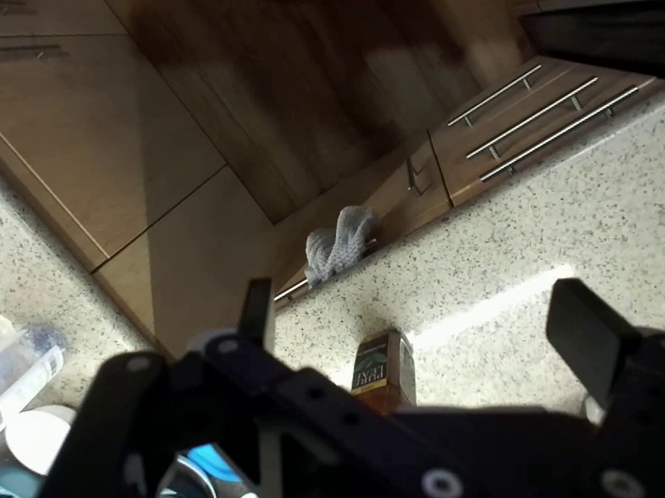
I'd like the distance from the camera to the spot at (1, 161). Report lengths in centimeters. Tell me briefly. Approximately 71.6 centimeters.
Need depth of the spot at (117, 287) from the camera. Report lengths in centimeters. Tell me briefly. Depth: 78.8 centimeters.
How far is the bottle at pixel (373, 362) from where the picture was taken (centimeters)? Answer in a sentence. It's about 61.8 centimeters away.
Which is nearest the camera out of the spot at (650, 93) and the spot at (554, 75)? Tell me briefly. Looks like the spot at (650, 93).
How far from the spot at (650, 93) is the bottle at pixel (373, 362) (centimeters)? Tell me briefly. ~42.6 centimeters
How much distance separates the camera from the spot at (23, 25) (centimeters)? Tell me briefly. Looks like 93.1 centimeters.
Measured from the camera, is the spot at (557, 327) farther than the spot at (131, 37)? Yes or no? No.
